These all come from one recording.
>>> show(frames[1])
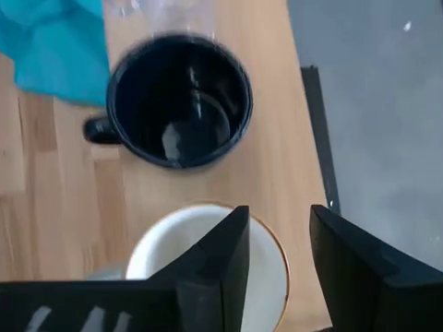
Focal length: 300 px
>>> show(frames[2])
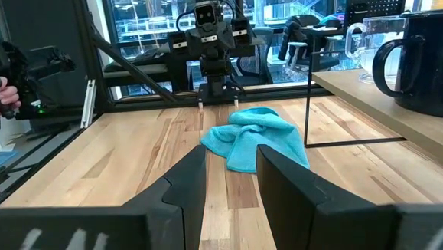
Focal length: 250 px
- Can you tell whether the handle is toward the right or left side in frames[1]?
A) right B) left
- B
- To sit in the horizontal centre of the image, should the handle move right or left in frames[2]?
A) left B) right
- A
